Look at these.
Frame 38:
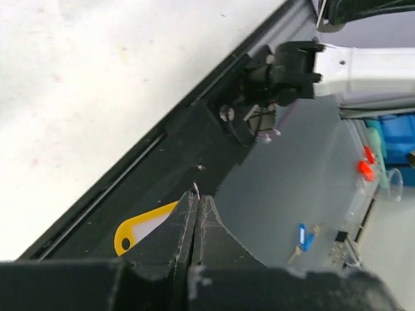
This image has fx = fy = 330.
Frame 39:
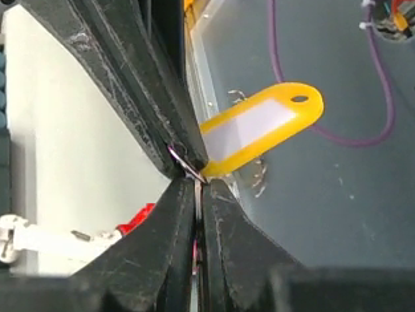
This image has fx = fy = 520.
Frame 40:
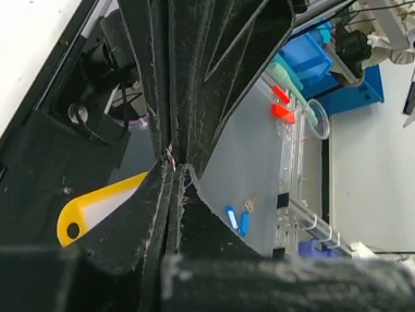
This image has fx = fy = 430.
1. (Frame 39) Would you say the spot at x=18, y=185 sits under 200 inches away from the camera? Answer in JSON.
{"result": true}
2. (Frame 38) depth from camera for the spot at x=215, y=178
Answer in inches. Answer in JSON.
{"result_in": 21.8}
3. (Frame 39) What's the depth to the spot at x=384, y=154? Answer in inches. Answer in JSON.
{"result_in": 22.3}
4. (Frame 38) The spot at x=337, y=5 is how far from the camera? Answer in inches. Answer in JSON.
{"result_in": 6.3}
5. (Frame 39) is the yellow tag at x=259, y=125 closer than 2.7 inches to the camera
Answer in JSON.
{"result": false}
